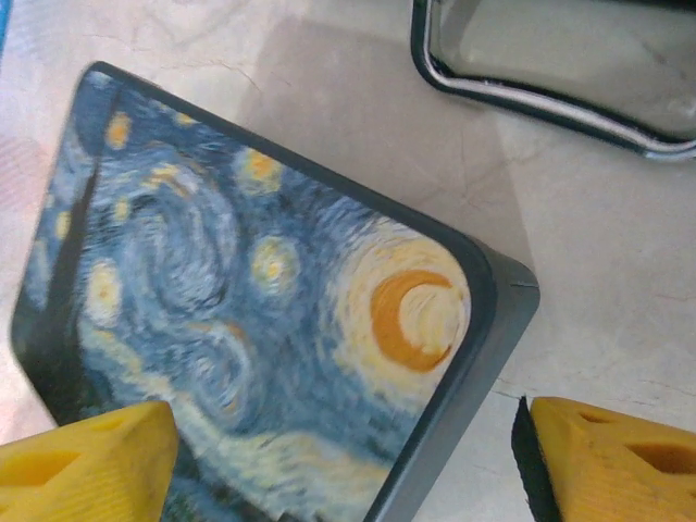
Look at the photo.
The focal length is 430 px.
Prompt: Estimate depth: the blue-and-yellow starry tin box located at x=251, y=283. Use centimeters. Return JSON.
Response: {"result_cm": 10.8}

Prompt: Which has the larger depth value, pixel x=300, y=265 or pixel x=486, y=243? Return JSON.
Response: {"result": "pixel x=486, y=243"}

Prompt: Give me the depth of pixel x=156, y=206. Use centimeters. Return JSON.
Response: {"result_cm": 13.0}

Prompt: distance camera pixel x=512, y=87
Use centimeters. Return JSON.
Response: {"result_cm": 14.1}

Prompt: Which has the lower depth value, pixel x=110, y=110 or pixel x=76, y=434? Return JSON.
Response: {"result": "pixel x=76, y=434"}

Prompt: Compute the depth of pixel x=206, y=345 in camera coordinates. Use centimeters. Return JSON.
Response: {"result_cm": 11.5}

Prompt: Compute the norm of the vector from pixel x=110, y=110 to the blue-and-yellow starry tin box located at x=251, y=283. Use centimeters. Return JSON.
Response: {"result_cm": 8.9}

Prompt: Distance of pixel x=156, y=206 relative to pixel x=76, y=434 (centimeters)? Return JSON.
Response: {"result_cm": 7.4}

